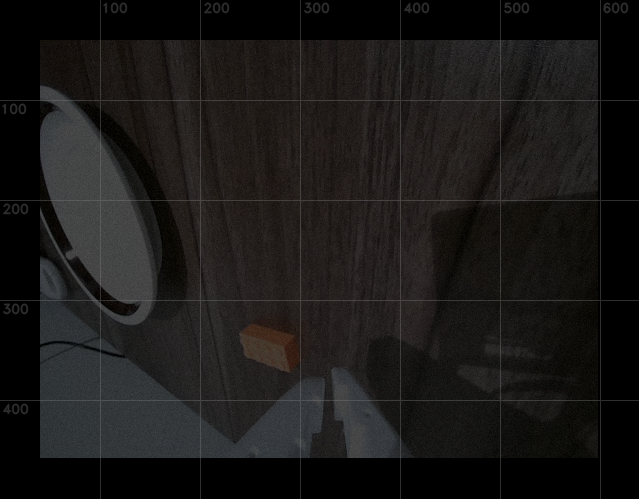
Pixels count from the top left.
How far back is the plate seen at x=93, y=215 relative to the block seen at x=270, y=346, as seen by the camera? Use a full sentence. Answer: The plate seen at x=93, y=215 is farther from the camera than the block seen at x=270, y=346 by 8.6 centimeters.
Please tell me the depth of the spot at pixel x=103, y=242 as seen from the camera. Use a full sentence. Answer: Relative to the camera, the spot at pixel x=103, y=242 sits at a depth of 26.3 centimeters.
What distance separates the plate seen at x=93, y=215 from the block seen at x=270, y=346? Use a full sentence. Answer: The estimated distance from the block seen at x=270, y=346 to the plate seen at x=93, y=215 is 19.8 centimeters.
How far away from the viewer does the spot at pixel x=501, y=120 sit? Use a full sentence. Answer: By my estimate, the spot at pixel x=501, y=120 is 8.0 centimeters from the camera.
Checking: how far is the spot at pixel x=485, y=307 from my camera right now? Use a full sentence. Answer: The depth at the spot at pixel x=485, y=307 is 10.2 centimeters.
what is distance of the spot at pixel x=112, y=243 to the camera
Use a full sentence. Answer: The distance from the camera to the spot at pixel x=112, y=243 is 25.5 centimeters.
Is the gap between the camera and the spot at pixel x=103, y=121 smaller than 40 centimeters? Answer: yes
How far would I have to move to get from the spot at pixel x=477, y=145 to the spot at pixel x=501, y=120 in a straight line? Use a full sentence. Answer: distance from the spot at pixel x=477, y=145 to the spot at pixel x=501, y=120 is roughly 0.8 centimeters
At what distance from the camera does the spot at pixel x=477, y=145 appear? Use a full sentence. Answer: The spot at pixel x=477, y=145 sits 8.5 centimeters from the camera.
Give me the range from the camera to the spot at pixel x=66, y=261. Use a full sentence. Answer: In camera coordinates, the spot at pixel x=66, y=261 has a depth of 28.2 centimeters.
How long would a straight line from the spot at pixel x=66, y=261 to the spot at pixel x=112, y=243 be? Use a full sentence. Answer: The real-world distance between the spot at pixel x=66, y=261 and the spot at pixel x=112, y=243 is approximately 6.6 centimeters.
